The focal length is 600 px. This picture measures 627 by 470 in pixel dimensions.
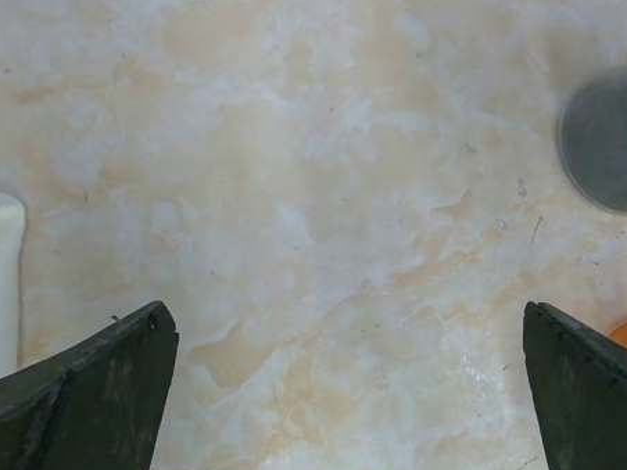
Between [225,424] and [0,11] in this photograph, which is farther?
[0,11]

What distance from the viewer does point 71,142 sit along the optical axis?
0.316m

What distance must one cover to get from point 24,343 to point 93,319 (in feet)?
0.110

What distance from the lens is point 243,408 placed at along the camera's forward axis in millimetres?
304

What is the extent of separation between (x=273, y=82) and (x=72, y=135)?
0.109 metres

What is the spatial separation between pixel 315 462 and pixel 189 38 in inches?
9.28

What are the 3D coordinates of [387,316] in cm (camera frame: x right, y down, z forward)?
(4.0, 4.4, 32.1)

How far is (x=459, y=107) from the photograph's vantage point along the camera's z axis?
1.139 ft

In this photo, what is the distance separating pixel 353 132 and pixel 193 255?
0.110 meters

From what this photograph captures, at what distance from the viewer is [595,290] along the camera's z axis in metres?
0.339

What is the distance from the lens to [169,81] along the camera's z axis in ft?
1.075

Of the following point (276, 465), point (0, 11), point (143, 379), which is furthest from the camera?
point (0, 11)

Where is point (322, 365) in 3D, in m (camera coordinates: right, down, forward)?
(0.005, 0.068, 0.313)

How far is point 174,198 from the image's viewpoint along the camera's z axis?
317 mm

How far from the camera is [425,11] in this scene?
13.95 inches

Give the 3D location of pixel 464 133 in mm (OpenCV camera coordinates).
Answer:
(88, -59, 345)

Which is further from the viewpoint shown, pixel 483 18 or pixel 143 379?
pixel 483 18

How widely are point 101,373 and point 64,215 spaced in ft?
0.732

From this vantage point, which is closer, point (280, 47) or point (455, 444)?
point (455, 444)

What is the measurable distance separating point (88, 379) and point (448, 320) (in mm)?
252

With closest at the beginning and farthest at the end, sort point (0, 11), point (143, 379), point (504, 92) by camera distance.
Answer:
1. point (143, 379)
2. point (0, 11)
3. point (504, 92)

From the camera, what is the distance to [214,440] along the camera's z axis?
0.300 m

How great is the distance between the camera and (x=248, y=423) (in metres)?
0.303
